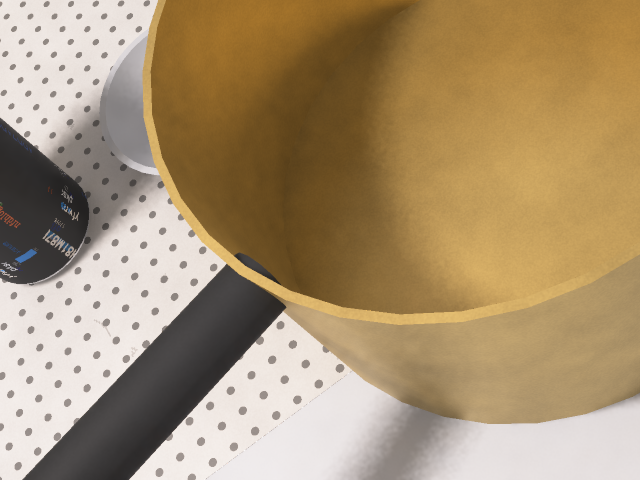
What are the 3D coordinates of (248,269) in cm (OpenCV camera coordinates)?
(-2.1, 0.9, 33.8)

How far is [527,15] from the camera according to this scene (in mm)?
473

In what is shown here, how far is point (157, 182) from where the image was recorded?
0.51 metres

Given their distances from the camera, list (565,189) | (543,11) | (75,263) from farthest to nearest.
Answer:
(75,263)
(543,11)
(565,189)

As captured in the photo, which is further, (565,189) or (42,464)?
(565,189)

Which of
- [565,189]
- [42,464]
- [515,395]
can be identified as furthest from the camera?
[565,189]

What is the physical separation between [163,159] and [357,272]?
114 mm

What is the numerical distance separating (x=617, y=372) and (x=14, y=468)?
245 mm

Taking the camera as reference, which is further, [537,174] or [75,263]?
[75,263]

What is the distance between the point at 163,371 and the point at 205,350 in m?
0.01

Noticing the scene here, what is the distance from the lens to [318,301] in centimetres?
32.7

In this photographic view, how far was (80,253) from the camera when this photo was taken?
0.51 meters

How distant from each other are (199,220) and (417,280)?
116mm

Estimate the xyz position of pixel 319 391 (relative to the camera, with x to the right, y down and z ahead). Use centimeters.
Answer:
(0.0, 5.7, 44.2)

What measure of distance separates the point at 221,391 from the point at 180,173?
0.373ft

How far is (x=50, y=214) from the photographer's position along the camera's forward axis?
0.48 m

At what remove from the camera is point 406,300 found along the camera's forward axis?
1.446ft

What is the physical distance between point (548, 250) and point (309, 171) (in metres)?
0.10

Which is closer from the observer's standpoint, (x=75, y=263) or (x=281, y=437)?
(x=281, y=437)

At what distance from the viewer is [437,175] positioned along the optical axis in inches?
18.01

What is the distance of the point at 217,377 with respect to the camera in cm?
33.6

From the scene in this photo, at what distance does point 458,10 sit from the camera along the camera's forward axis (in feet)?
1.59

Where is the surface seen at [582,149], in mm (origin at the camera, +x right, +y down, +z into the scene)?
(99, -34, 441)
